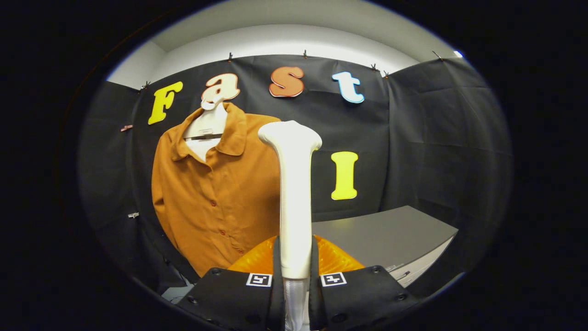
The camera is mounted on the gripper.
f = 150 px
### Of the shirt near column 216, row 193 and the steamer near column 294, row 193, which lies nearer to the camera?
The steamer is nearer the lens.

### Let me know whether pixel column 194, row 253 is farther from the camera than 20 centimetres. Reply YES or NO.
YES.

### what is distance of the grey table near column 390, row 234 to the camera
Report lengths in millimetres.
Approximately 352 millimetres.

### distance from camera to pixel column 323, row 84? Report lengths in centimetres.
Somewhere near 75.7 centimetres.

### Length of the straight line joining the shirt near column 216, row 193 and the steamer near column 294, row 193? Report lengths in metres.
That's roughly 0.295 metres.

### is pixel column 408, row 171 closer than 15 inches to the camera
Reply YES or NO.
NO.

